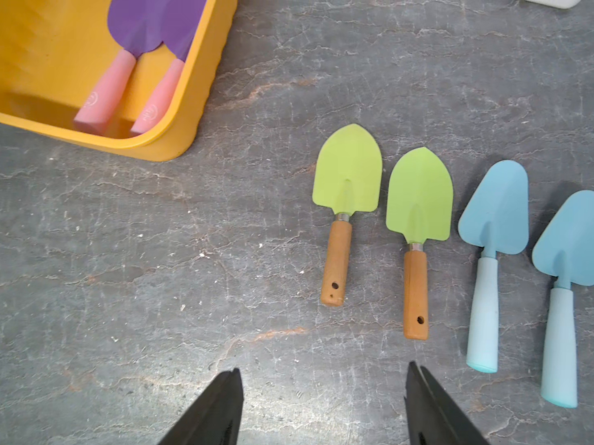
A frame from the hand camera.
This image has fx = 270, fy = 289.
Decreasing the gripper's distance from the blue shovel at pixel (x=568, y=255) requires a lateral move to the right.
Horizontal move in the image needed to bring the blue shovel to the pink handle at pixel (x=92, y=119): left.
Along the image's vertical axis, the blue shovel is displaced from the pink handle in this direction: down.
